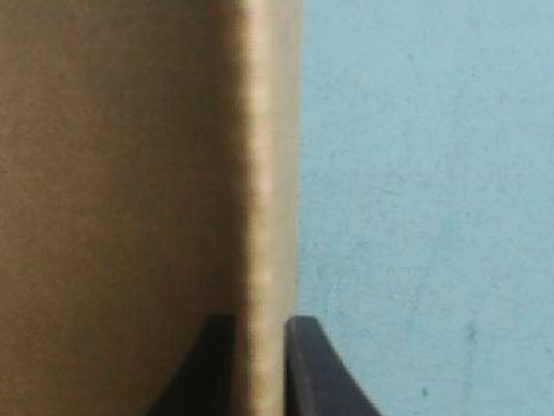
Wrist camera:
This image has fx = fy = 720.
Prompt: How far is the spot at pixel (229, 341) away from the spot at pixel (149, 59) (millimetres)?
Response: around 77 millimetres

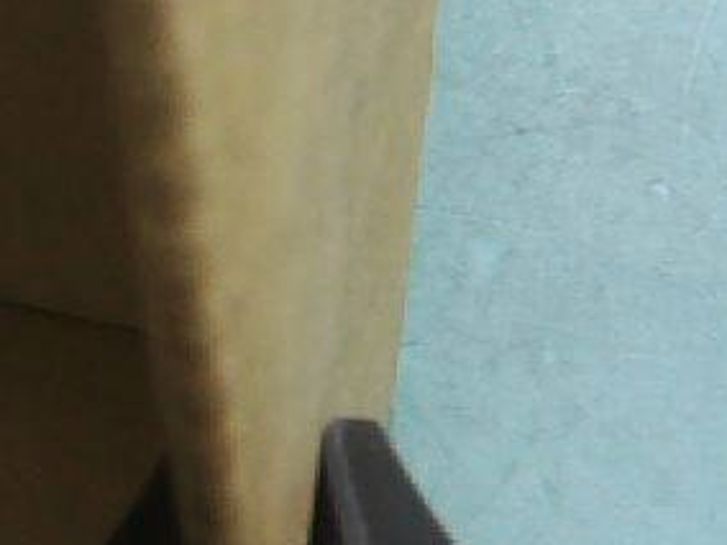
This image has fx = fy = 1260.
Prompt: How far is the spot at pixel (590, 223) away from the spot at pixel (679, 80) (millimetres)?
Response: around 41 millimetres

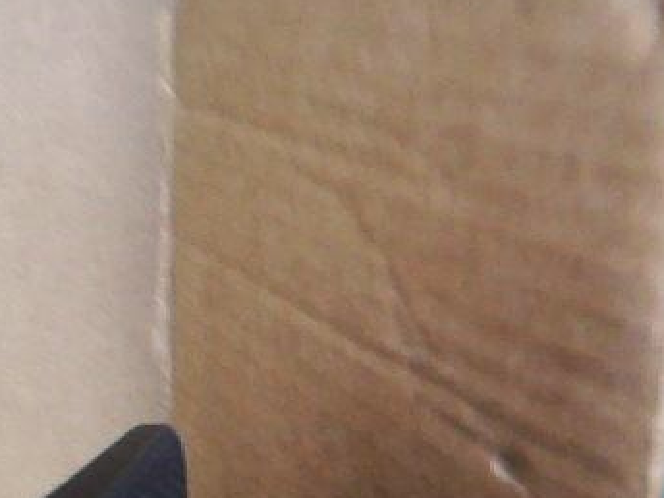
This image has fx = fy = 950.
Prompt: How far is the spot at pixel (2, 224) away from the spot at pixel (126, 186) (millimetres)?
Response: around 25 millimetres

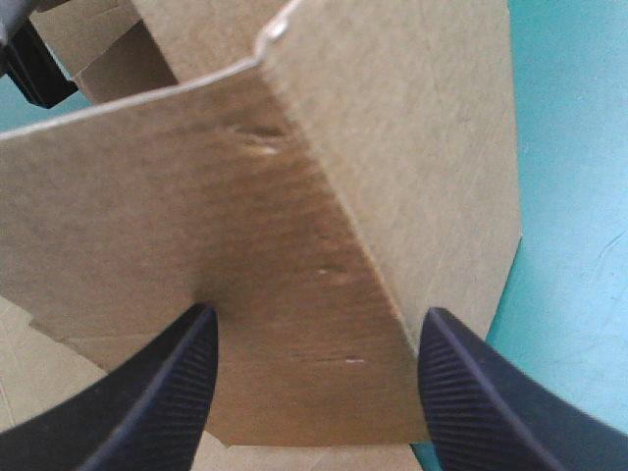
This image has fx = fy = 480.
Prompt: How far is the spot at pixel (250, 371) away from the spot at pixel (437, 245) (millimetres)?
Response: around 71 millimetres

